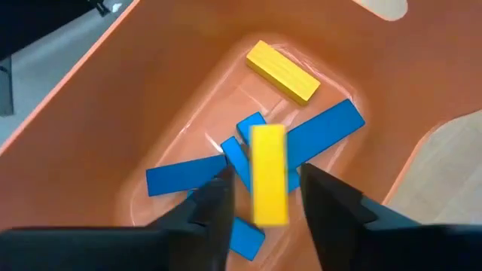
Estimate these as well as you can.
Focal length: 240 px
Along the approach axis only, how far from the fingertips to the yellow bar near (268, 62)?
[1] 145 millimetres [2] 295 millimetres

1

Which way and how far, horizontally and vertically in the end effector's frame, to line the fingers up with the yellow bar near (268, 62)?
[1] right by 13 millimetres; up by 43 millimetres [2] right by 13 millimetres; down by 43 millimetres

1

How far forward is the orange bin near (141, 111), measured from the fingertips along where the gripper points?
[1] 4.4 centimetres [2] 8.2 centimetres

2

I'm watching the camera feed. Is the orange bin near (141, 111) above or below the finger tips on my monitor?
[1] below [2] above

2

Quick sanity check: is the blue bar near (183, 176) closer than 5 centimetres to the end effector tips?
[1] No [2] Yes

1

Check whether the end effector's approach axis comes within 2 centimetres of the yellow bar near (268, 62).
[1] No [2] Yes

1

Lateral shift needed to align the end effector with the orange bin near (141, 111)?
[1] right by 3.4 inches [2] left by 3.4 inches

2

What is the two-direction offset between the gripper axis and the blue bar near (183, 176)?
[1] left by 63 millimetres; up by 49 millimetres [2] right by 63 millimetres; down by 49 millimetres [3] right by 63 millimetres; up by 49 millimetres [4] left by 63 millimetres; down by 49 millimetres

4

